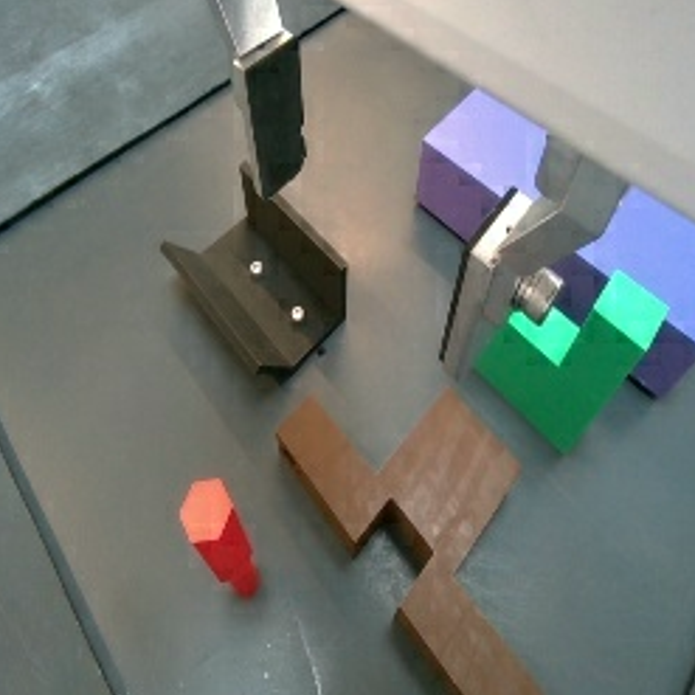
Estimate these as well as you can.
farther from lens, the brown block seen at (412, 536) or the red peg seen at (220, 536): brown block
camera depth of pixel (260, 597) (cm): 26
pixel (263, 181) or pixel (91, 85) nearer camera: pixel (263, 181)
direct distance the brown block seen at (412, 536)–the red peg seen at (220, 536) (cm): 13
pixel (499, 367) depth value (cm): 31
